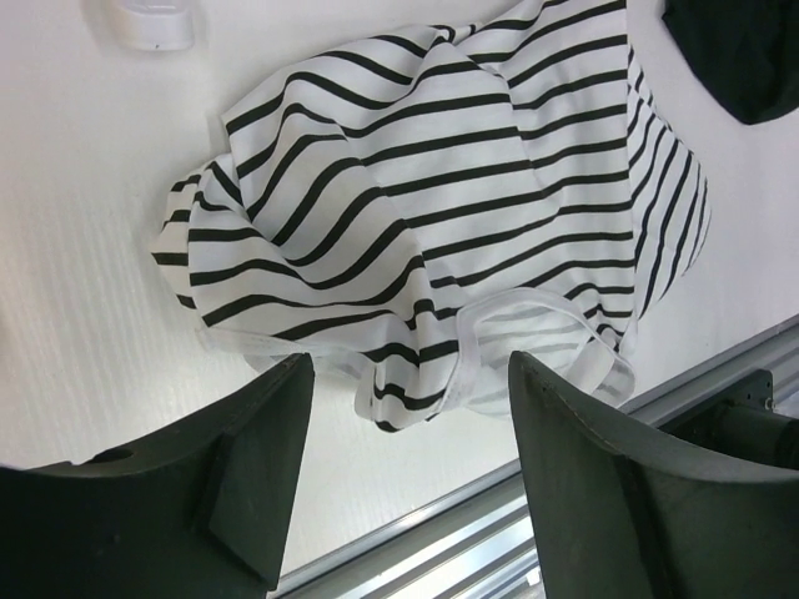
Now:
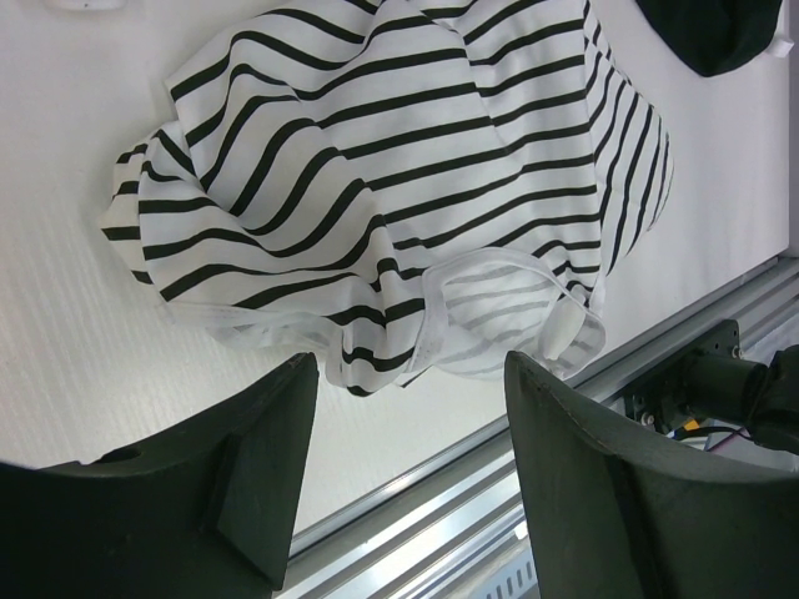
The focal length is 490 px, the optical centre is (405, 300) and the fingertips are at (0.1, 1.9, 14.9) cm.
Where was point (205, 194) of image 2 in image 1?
[251, 224]
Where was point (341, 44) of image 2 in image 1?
[390, 85]
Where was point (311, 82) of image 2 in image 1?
[358, 121]
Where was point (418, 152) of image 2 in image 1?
[458, 192]
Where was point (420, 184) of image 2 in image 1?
[457, 223]
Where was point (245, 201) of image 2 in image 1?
[288, 232]
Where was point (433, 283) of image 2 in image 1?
[467, 324]
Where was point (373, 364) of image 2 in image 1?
[403, 401]
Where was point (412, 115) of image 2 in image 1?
[454, 156]
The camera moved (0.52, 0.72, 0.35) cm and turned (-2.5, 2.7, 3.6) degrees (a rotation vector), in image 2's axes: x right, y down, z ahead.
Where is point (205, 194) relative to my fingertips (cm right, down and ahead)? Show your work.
Match in image 1: (251, 224)
Lens distortion: small, but there's too little parallax to triangulate reliably
Estimated depth ≈ 20.9 cm
Right of the camera = (x - centre x) * depth / focal length = (205 - 405) * 20.9 / 490 = -8.5 cm
Down from the camera = (y - centre y) * depth / focal length = (194 - 300) * 20.9 / 490 = -4.5 cm
Offset = (right, down, depth) - fingertips = (-8.5, -4.5, 20.9) - (0.1, 1.9, 14.9) = (-8.6, -6.4, 6.0) cm
Between the fingers? no
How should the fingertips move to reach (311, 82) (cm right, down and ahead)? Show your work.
Match in image 1: (358, 121)
Lens distortion: small
With the camera's turn undone = (358, 121) rotated by (2.5, -2.7, -3.6) degrees = (321, 99)
Parallax in y = 99 - 82 = 17 px
Pixels from centre = 99 - 300 = -201 px
Depth = (focal length * move down - pixels from centre * move ahead) / parallax = (490 * 0.72 - (-201) * 0.35) / 17 = (352.8 - (-70.35)) / 17 = 423.15 / 17 = 24.9 cm
Right of the camera = (x - centre x) * depth / focal length = (311 - 405) * 24.9 / 490 = -4.8 cm
Down from the camera = (y - centre y) * depth / focal length = (82 - 300) * 24.9 / 490 = -11.1 cm
Offset = (right, down, depth) - fingertips = (-4.8, -11.1, 24.9) - (0.1, 1.9, 14.9) = (-4.9, -13.0, 10.0) cm
Between the fingers? no
